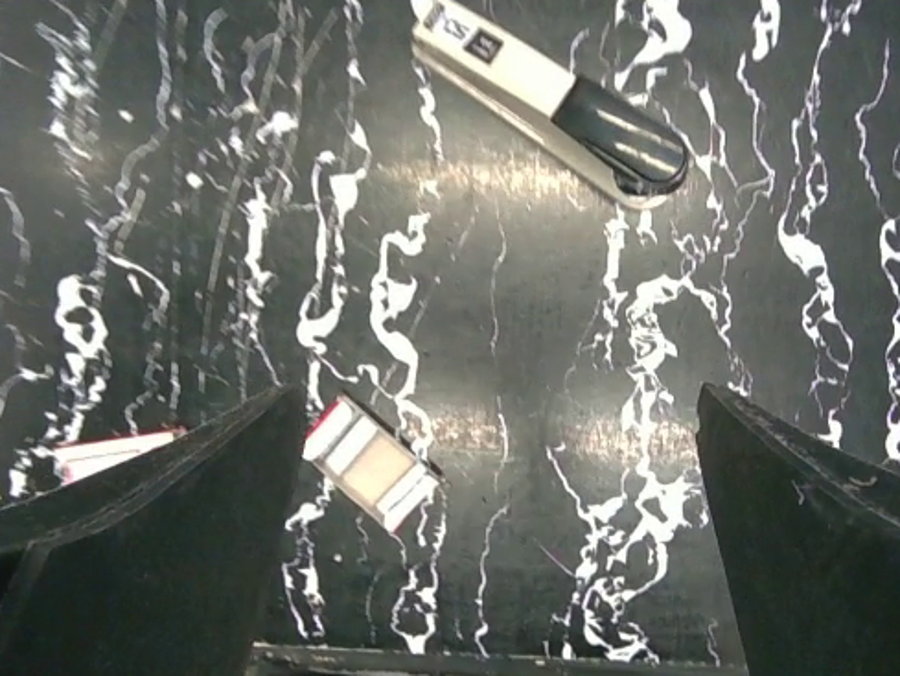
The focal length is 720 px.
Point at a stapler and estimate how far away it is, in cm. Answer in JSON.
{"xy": [621, 148], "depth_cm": 32.2}
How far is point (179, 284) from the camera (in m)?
0.385
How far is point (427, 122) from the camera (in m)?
0.378
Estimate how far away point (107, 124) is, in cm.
37.8
